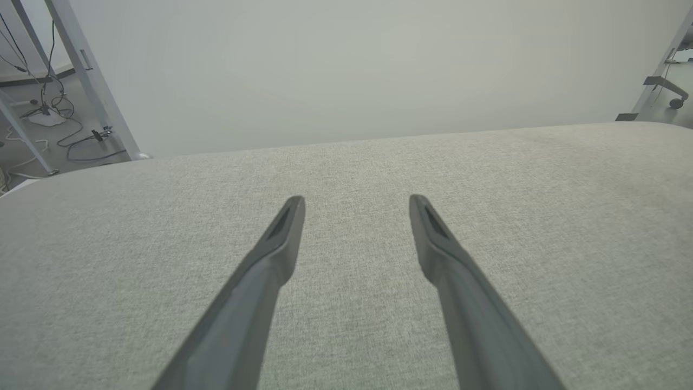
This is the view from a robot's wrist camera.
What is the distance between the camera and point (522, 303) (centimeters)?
15.6 centimeters, roughly.

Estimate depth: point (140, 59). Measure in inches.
Around 17.9 inches.

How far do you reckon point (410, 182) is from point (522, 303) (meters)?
Straight line: 0.134 meters.

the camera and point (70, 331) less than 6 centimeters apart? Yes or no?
no

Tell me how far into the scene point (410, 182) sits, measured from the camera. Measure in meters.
It's about 0.258 meters away.

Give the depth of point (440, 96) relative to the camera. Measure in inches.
Roughly 21.6 inches.

